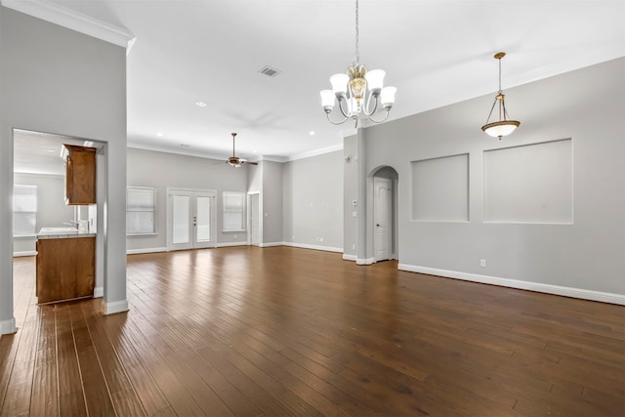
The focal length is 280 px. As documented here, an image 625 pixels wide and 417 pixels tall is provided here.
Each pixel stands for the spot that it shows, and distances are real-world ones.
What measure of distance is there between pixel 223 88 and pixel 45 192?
27.5 feet

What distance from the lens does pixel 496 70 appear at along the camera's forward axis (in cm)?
423

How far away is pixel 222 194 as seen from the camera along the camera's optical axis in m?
10.3

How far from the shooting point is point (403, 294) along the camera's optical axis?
420cm

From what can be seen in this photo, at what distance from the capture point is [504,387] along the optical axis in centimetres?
196

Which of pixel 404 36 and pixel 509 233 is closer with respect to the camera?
pixel 404 36

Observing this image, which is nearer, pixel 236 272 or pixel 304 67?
pixel 304 67

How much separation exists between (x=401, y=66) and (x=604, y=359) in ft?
12.9

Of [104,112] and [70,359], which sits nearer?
[70,359]

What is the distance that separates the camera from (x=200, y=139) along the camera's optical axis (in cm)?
804

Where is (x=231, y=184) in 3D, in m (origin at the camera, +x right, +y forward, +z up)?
(-3.02, 10.60, 0.92)

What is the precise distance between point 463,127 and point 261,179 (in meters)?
7.06

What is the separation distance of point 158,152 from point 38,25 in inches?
247

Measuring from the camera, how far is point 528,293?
4.25m

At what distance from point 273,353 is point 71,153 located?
409 centimetres

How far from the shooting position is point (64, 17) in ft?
10.0

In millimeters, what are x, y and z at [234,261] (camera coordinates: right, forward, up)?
(-1972, 7180, -1339)

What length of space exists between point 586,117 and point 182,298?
6235 mm

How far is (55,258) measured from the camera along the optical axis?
388 cm

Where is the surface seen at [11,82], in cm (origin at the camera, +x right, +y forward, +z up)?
(-302, 283, 126)

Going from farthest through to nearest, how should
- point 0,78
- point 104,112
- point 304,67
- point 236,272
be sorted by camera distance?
point 236,272
point 304,67
point 104,112
point 0,78

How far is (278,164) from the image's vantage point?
1093 centimetres

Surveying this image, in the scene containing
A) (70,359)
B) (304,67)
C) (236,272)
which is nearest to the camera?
(70,359)
